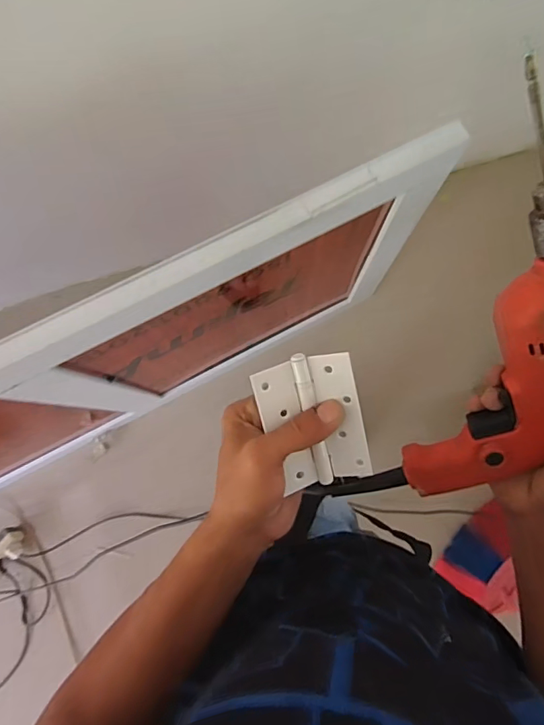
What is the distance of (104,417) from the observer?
1356 millimetres

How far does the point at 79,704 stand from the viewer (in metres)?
0.352

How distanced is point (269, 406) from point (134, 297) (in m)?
0.358

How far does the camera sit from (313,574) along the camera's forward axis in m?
0.414

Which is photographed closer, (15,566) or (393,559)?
(393,559)

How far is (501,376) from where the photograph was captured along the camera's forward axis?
0.367 m

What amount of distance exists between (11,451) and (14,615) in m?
0.418

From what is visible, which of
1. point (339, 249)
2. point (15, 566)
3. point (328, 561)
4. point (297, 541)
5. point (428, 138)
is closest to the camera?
point (328, 561)

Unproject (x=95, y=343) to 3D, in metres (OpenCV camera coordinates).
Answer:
(-0.247, -0.031, 0.681)

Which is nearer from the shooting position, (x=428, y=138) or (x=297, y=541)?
(x=297, y=541)

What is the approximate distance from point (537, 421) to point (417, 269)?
1.253 meters

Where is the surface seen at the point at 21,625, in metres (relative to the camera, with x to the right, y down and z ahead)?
(-0.632, 0.661, 1.293)

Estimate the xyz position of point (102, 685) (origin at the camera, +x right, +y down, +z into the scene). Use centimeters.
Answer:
(-11.5, 21.9, 34.9)

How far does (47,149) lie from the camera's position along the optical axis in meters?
1.240

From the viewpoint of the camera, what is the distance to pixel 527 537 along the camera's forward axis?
39.5 cm

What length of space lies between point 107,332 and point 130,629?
0.412 meters

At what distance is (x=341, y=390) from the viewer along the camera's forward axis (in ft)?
1.119

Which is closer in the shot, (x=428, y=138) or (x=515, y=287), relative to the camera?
(x=515, y=287)

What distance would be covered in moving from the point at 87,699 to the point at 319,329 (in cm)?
126.5

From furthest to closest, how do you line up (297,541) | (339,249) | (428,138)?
(339,249) → (428,138) → (297,541)

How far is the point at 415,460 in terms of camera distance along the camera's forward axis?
40.5cm

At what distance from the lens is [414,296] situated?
5.150ft

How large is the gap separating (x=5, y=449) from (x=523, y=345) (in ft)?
4.703
